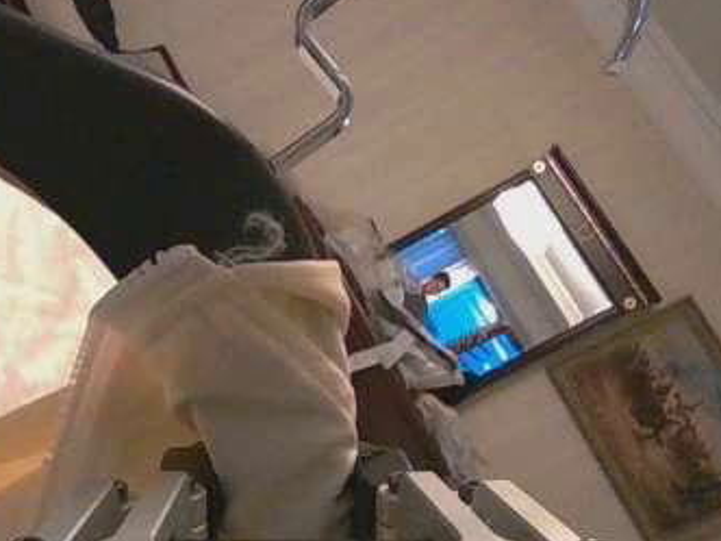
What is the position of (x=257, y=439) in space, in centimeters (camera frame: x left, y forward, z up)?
(2.0, 16.5, -3.3)

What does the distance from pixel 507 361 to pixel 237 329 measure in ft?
11.355

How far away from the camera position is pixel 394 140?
3864 millimetres

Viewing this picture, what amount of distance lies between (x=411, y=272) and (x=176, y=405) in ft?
11.422

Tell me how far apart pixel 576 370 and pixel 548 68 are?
1.314 meters

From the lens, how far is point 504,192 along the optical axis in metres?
3.693

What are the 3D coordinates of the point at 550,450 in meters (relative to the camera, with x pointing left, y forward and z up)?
(-0.739, 3.500, -0.715)

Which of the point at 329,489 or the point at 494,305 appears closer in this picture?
the point at 329,489

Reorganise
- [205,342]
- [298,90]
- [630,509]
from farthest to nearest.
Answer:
[298,90], [630,509], [205,342]

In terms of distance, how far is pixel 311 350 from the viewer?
16.4 cm

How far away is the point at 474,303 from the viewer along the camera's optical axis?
3.616 metres

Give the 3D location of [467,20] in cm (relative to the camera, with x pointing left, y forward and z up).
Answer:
(-47.3, 394.1, 113.1)

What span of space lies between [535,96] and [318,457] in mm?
3810

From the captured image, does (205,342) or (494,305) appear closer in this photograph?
(205,342)

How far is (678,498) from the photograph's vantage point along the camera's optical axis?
340.2 cm

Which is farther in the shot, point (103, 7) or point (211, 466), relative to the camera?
point (103, 7)

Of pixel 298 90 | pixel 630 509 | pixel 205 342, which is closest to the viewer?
pixel 205 342

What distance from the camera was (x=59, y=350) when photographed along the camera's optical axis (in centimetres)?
95.2

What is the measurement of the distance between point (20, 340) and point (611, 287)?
9.899 ft

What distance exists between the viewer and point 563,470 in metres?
3.479

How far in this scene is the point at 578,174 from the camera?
12.132 ft

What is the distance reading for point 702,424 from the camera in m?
3.446

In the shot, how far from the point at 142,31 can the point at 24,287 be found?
11.571 feet
